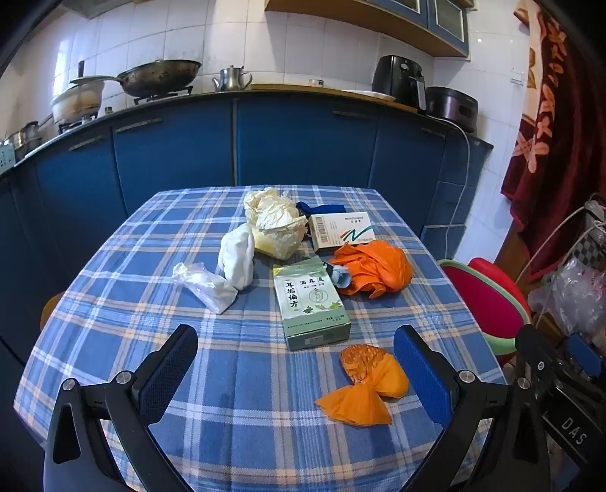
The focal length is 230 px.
Looking through the camera, the spot at <343, 66> is about 915 mm away.
Taking the spot at <374, 415> as the reference, the spot at <405, 93> is farther away by 629 mm.
From the lens, the spot at <415, 412> is about 145 mm away.
Between the spot at <327, 346> and the spot at <153, 376>, the lens is nearest to the spot at <153, 376>.
The vector from the spot at <405, 93> to the spot at <374, 415> has a length of 1141 mm.
